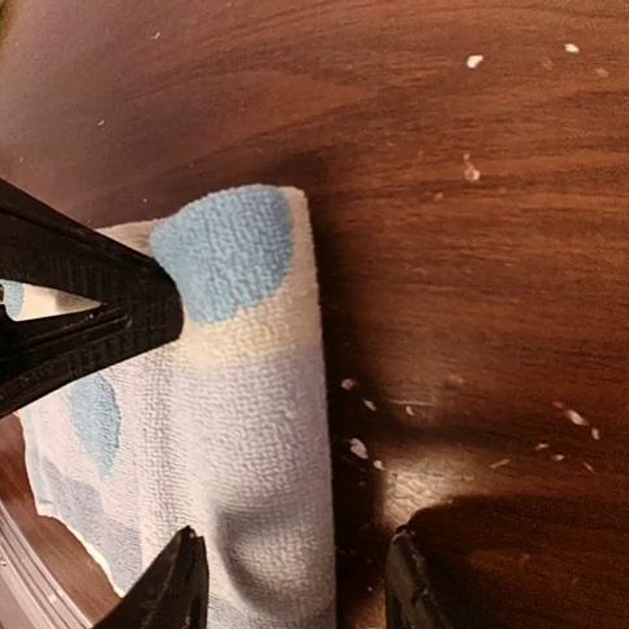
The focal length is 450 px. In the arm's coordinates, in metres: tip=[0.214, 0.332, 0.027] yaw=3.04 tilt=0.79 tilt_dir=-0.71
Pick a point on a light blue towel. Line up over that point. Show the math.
Light blue towel: pixel (201, 433)
Spot straight below the gripper: (295, 549)
Offset right in the image ≈ -0.023 m
Offset up in the image ≈ 0.026 m
Image right, in the arm's axes = (cos(yaw), sin(yaw)) = (cos(3.04), sin(3.04)) = (-0.995, 0.101)
Image up, in the arm's axes = (-sin(yaw), cos(yaw)) = (-0.101, -0.995)
Move = offset right × image right + offset up × image up = -0.023 × (-0.995, 0.101) + 0.026 × (-0.101, -0.995) = (0.020, -0.028) m
Goal = tip + move = (0.214, 0.332) + (0.020, -0.028) = (0.234, 0.304) m
Distance to move = √(0.020² + (-0.028)²) = 0.034 m
Lined up to begin with (within 0.02 m)? 0.034 ≥ 0.02, so no
